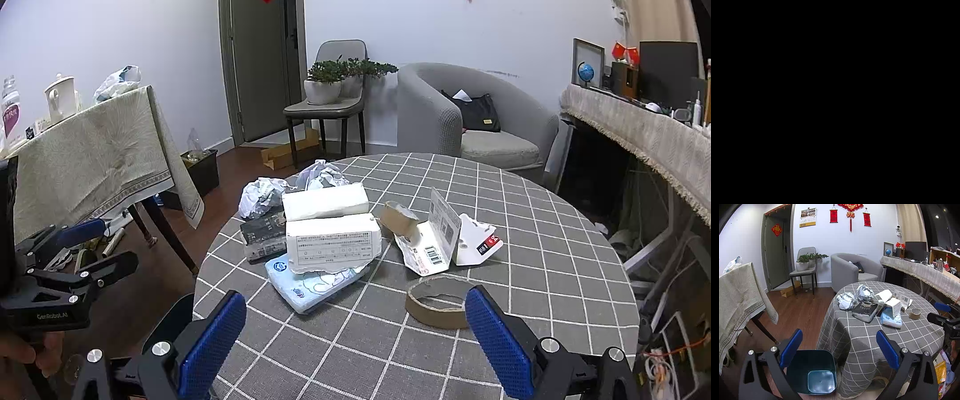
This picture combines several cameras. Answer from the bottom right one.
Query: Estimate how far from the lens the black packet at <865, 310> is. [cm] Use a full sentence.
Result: Measured from the camera, the black packet at <865, 310> is 24.2 centimetres away.
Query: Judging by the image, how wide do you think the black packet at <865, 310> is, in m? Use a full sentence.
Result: The width across the black packet at <865, 310> works out to 0.059 metres.
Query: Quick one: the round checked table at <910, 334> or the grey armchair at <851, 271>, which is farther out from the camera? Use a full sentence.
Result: Of the grey armchair at <851, 271> and the round checked table at <910, 334>, the more remote from the camera is the grey armchair.
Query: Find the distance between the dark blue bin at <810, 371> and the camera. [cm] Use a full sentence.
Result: In camera coordinates, the dark blue bin at <810, 371> has a depth of 50.8 centimetres.
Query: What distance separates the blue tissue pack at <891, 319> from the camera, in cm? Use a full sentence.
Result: Seen from the camera, the blue tissue pack at <891, 319> lies at a depth of 20.7 centimetres.
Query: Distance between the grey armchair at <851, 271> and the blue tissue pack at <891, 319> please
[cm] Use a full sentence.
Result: A string stretched from the grey armchair at <851, 271> to the blue tissue pack at <891, 319> would measure 84.4 centimetres.
